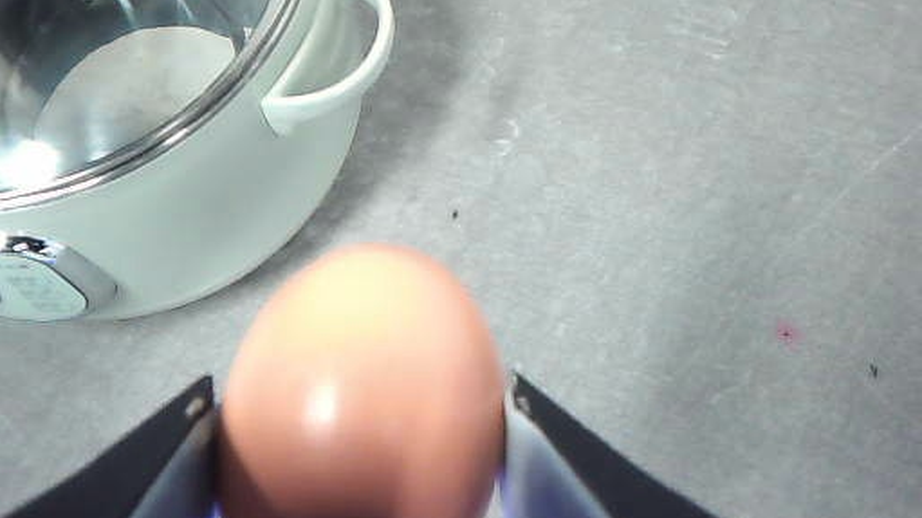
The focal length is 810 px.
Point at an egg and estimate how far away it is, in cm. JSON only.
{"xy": [363, 441], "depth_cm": 10.2}
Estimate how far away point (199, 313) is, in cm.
41.3
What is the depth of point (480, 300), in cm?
39.5
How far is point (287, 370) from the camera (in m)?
0.109
